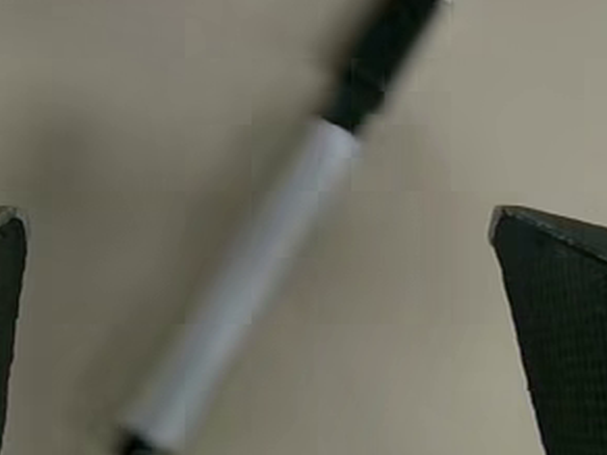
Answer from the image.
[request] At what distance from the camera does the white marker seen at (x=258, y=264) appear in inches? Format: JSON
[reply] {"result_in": 5.7}
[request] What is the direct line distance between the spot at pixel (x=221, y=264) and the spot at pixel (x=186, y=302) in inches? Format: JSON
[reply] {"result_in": 0.4}
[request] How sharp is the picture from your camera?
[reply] Blurry and low quality
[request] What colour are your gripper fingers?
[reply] Black or dark grey
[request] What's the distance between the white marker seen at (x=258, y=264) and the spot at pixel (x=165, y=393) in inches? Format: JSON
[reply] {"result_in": 1.1}
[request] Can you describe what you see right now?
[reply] I see a blurry pen-shaped object, white in the middle with black ends, lying diagonally on a plain beige surface between my two dark gripper fingers.
